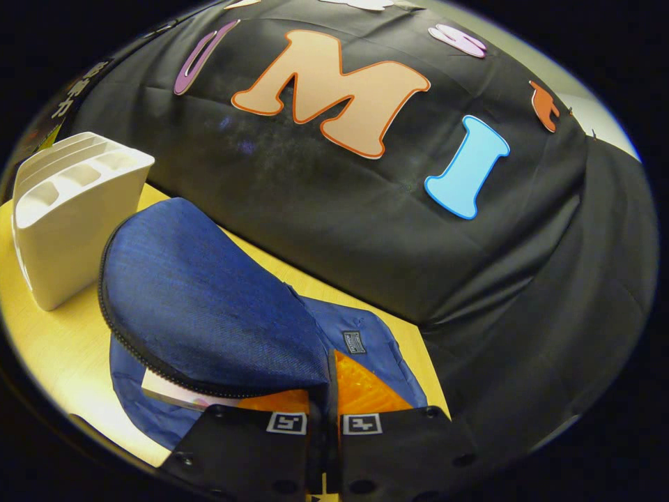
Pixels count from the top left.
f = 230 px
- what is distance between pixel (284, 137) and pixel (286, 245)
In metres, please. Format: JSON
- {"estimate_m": 0.281}
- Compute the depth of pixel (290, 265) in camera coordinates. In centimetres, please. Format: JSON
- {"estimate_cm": 53.7}
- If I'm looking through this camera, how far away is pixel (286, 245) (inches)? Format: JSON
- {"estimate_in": 20.3}
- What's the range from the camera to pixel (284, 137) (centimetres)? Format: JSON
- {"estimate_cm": 40.9}
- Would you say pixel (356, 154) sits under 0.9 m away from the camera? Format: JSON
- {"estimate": true}
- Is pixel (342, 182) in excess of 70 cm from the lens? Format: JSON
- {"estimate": false}
